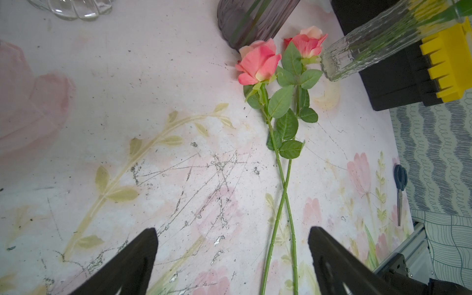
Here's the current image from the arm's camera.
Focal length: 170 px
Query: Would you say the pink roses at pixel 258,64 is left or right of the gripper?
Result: Right
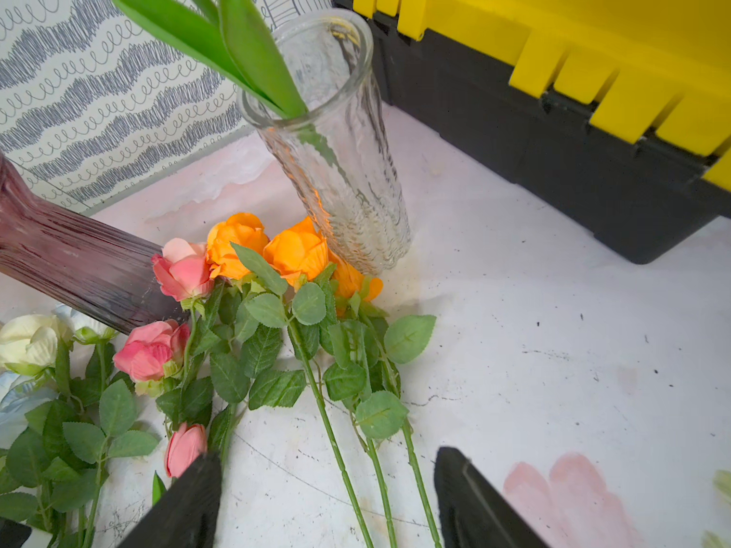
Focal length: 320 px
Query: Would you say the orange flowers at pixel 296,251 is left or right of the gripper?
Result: Left
